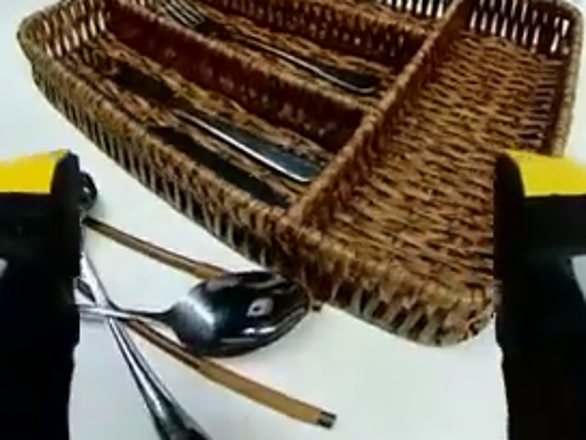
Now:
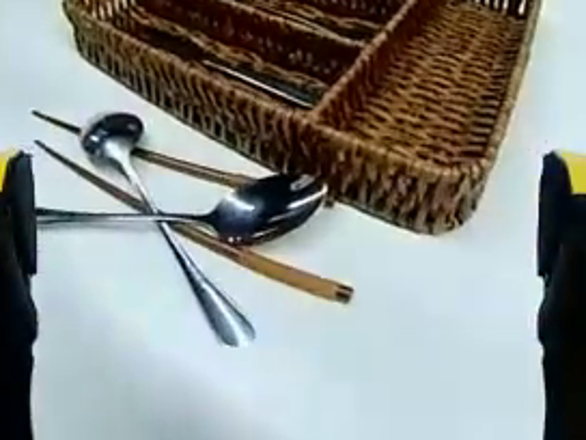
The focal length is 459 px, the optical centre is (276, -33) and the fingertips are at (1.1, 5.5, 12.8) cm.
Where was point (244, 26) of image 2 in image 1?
[224, 71]
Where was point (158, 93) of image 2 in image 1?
[117, 151]
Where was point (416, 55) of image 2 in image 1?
[430, 107]
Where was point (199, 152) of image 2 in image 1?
[161, 228]
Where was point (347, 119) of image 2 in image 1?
[343, 199]
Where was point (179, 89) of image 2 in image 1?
[137, 154]
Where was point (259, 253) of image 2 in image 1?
[225, 366]
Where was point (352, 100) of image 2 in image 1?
[350, 175]
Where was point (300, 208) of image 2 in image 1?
[275, 325]
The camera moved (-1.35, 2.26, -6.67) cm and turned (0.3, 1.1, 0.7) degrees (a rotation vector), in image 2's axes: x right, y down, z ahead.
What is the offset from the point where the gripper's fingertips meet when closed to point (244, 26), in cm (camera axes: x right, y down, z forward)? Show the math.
Same point in image 1: (224, 71)
Lens distortion: small
Without the rotation = (224, 71) rotated by (-0.3, -1.1, -0.7) degrees = (216, 74)
Shift in y = 74 - 26 = 48 px
Pixels from centre = 74 - (-33) = 107 px
Depth = (focal length · move down - pixels from centre · move ahead) / shift = (459 · 2.26 - 107 · (-6.67)) / 48 = (1037.34 - (-713.69)) / 48 = 1751.03 / 48 = 36.5 cm
Right of the camera = (x - centre x) · depth / focal length = (244 - 276) · 36.5 / 459 = -2.5 cm
Down from the camera = (y - centre y) · depth / focal length = (26 - (-33)) · 36.5 / 459 = 4.7 cm
Offset = (right, down, depth) - fingertips = (-2.5, 4.7, 36.5) - (1.1, 5.5, 12.8) = (-3.6, -0.8, 23.7) cm
Between the fingers? no
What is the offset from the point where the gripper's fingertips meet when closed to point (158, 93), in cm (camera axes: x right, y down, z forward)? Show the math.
Same point in image 1: (117, 151)
Lens distortion: too large to triangulate
Estimated depth ≈ 31.2 cm
Right of the camera ≈ -8.5 cm
Down from the camera ≈ 9.1 cm
Offset = (right, down, depth) - fingertips = (-8.5, 9.1, 31.2) - (1.1, 5.5, 12.8) = (-9.6, 3.6, 18.4) cm
Between the fingers? no
